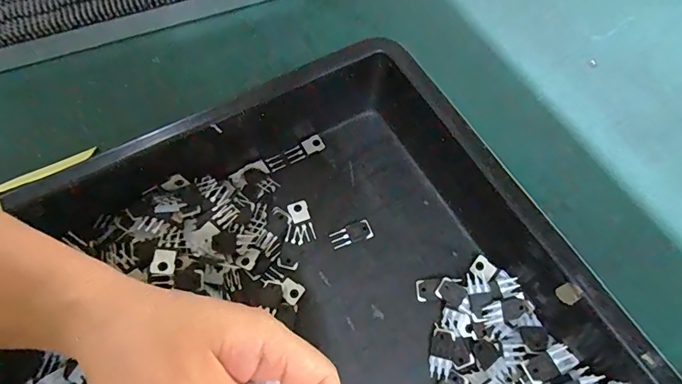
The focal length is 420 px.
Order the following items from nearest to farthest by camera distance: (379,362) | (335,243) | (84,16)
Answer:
(379,362), (335,243), (84,16)

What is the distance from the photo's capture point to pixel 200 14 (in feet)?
1.455

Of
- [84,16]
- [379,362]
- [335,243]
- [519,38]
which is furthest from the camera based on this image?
[519,38]

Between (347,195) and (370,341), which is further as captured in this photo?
(347,195)

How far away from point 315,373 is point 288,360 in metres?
0.015

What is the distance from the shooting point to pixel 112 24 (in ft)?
1.354

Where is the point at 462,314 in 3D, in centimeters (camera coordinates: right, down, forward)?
(8.9, 9.0, 30.9)

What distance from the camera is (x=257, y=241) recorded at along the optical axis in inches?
12.79

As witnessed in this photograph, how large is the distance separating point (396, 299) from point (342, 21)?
342mm

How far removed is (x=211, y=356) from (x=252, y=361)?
2.0cm

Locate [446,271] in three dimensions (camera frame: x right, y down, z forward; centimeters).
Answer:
(8.2, 6.2, 32.7)

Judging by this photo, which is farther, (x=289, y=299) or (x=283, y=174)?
(x=283, y=174)

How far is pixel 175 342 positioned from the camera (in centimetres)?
18.2

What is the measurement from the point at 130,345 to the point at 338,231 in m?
0.184

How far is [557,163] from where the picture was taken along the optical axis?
0.390 metres

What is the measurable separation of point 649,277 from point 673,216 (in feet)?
0.218

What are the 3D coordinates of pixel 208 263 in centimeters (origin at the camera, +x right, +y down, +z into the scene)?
(-9.6, 5.2, 30.5)

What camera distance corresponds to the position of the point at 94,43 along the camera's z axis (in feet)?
1.386

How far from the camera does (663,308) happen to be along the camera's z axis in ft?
1.095

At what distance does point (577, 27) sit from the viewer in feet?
1.545

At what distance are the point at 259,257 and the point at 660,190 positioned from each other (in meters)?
0.359

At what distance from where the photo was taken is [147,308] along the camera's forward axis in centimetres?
19.2

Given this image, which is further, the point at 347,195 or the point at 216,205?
the point at 347,195
